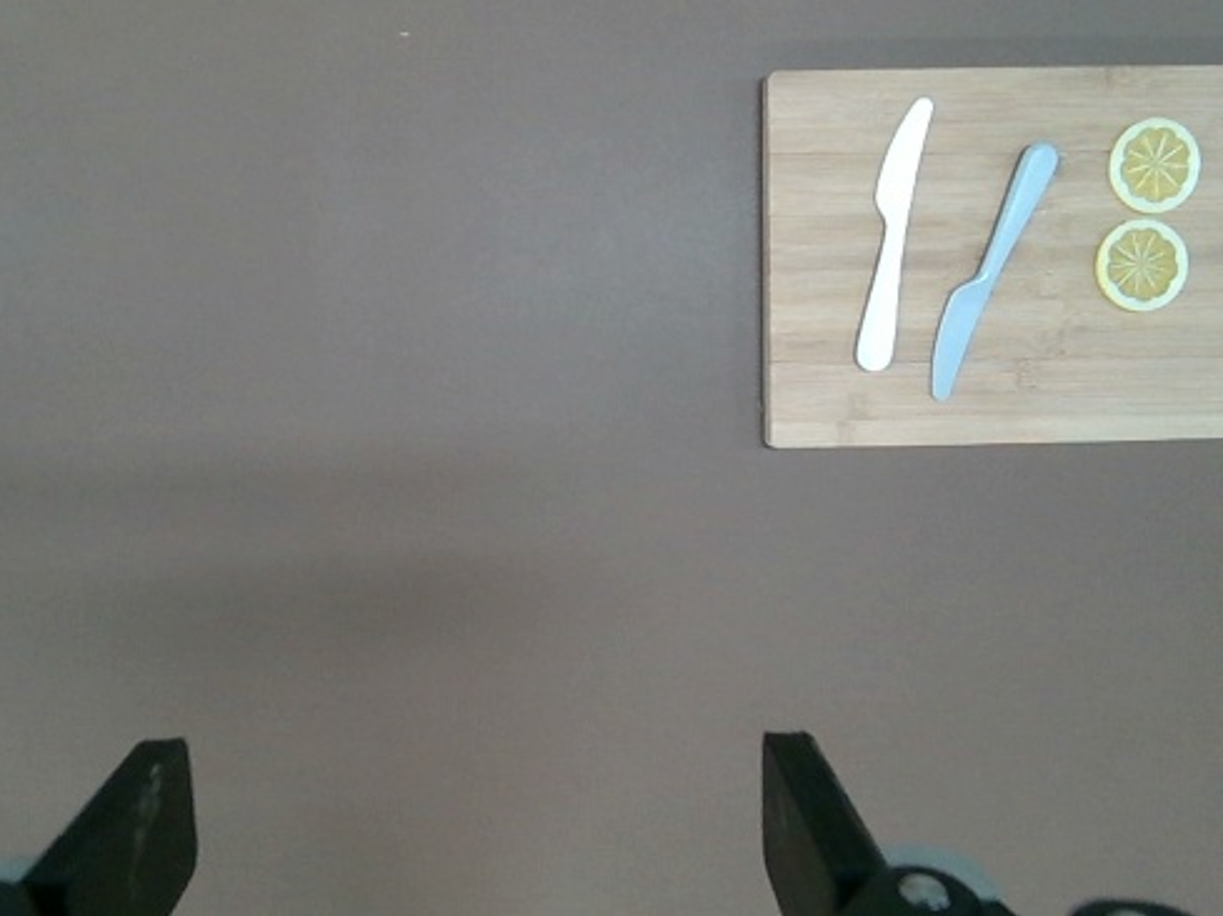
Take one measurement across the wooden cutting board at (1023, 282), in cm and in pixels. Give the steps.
True size ≈ 23.8 cm
Opposite edges: (1021, 68), (1026, 441)
Apparent size = √((1026 - 1021)² + (441 - 68)²) = 373 px
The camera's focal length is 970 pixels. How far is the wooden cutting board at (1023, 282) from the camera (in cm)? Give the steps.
Distance from the camera = focal length × true size / apparent size = 970 × 23.8 / 373 = 61.9 cm
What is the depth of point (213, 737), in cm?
64.8
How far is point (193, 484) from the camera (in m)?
0.635
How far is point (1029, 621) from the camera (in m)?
0.647
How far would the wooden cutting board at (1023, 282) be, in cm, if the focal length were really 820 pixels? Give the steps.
Distance from the camera = focal length × true size / apparent size = 820 × 23.8 / 373 = 52.3 cm
